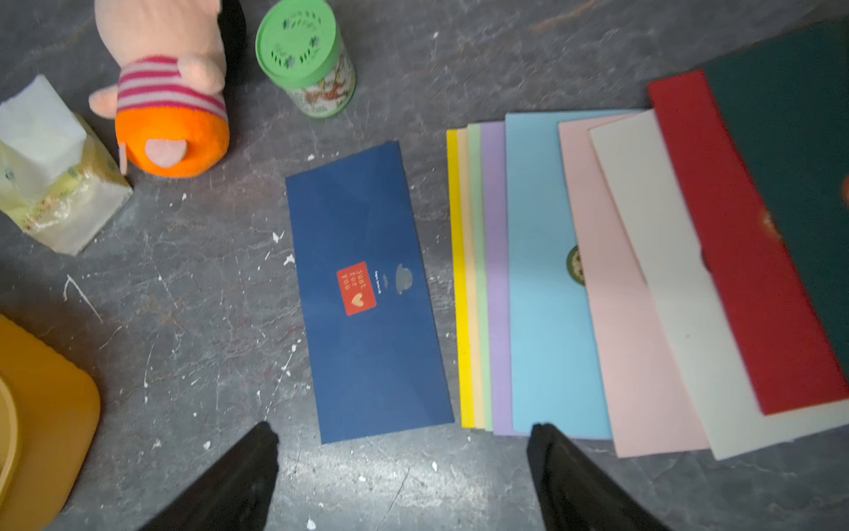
Please say which is closer to the gripper's fingertips: the green-lidded tin at pixel [302, 56] or the plush doll.
the green-lidded tin
Measured from the gripper's fingertips, which is closer: the navy envelope at pixel [376, 358] or the dark green envelope at pixel [759, 100]?
the navy envelope
